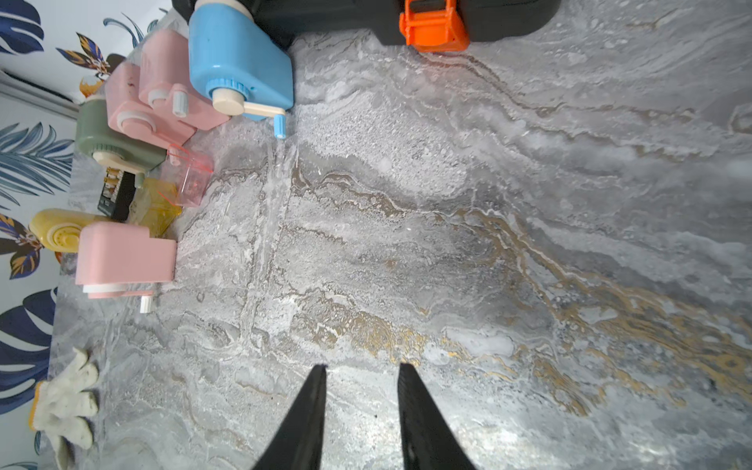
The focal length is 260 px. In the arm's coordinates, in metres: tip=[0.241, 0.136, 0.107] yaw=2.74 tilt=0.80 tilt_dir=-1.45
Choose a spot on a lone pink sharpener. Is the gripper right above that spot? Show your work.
Lone pink sharpener: at (126, 255)
Spot straight below the gripper: (432, 338)
Offset right in the picture ≈ -0.321 m
Offset up in the picture ≈ 0.062 m
Picture right, in the arm's axes = (cos(yaw), sin(yaw)) = (cos(2.74), sin(2.74)) = (-0.920, 0.391)
Picture up, in the arm's axes = (-sin(yaw), cos(yaw)) = (-0.391, -0.920)
Move = offset right · picture right + offset up · picture up = -0.321 · (-0.920, 0.391) + 0.062 · (-0.391, -0.920) = (0.271, -0.183) m
Target = tip + move = (0.241, 0.136) + (0.271, -0.183) = (0.512, -0.047) m
Distance to move = √(0.271² + (-0.183)²) = 0.327 m
Lined up (within 0.02 m)? 0.327 ≥ 0.02, so no
